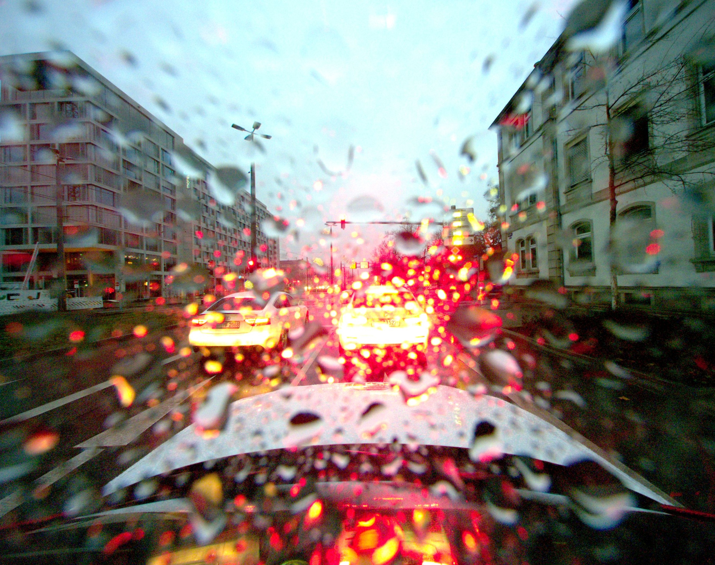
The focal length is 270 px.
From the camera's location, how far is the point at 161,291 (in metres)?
52.8

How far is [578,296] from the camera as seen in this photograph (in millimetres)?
12391

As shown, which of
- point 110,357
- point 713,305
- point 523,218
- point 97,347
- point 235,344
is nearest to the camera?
point 235,344

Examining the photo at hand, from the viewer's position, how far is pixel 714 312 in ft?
24.3

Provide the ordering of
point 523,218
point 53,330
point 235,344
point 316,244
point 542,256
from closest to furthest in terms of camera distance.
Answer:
point 235,344, point 53,330, point 542,256, point 523,218, point 316,244

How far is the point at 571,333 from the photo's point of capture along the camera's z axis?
19.6 ft

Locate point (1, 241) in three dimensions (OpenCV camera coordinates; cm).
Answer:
(-5995, -639, 4440)

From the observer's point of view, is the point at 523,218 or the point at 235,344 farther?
the point at 523,218

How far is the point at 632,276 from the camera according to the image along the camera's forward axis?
972cm

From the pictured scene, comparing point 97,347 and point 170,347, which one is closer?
point 170,347

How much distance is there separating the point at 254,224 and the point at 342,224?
20.9ft

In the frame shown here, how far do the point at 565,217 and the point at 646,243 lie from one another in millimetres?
4030

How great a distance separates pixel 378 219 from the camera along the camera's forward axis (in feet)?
16.9

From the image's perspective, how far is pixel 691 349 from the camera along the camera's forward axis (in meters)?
4.52

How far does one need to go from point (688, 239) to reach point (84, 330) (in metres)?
19.9

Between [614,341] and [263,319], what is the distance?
275 inches

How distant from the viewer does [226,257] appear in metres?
73.7

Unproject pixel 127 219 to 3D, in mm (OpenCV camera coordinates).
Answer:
(-40571, -10438, 46207)

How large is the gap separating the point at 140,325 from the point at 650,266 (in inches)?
721

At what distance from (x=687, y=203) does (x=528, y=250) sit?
7739 millimetres

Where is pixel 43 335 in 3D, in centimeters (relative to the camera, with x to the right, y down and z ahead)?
(-1067, 180, 895)

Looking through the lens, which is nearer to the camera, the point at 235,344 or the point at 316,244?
the point at 235,344

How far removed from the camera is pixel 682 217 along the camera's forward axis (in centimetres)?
810
